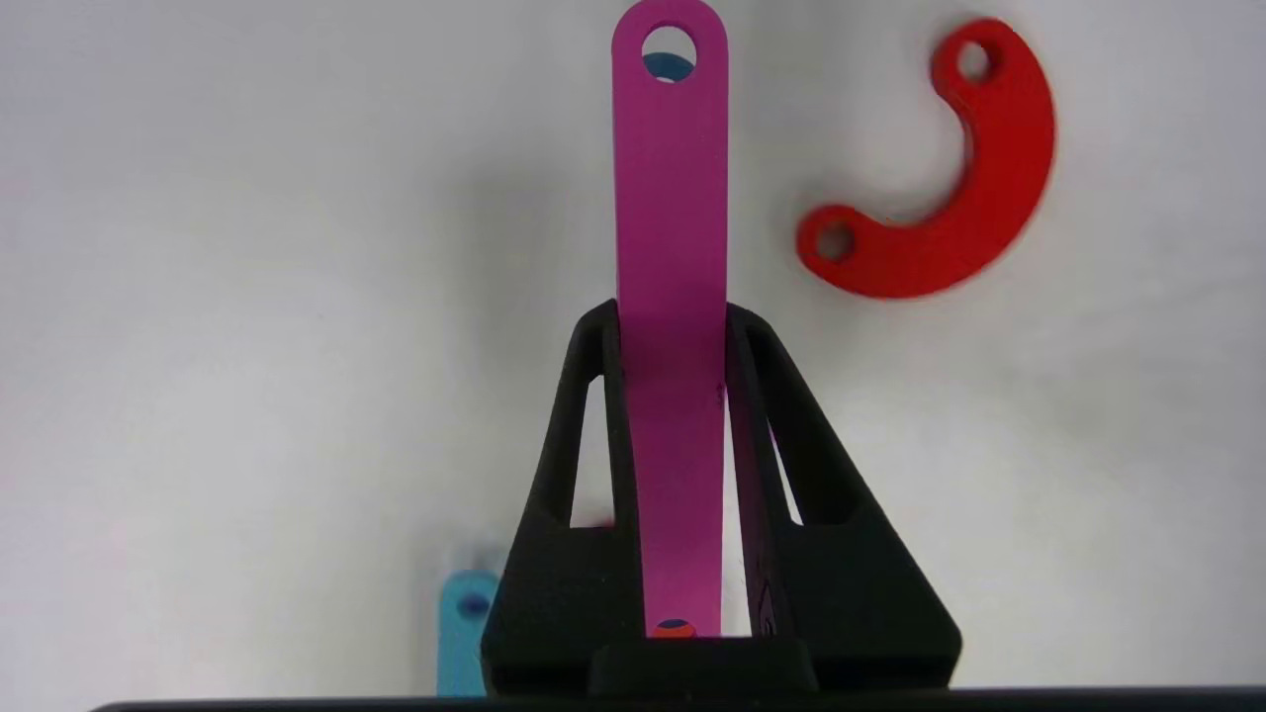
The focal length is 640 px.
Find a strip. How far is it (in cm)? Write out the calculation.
Pixel: (671, 198)
Edges: (619, 319), (726, 319)
Span in the image = 726 − 619 = 107 px
Physical span ≈ 2.0 cm
Distance from the camera = focal length × physical span / span in the image = 640 × 2.0 / 107 = 12.0 cm
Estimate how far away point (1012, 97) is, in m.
0.15
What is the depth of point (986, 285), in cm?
16.4
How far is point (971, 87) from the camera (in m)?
0.15
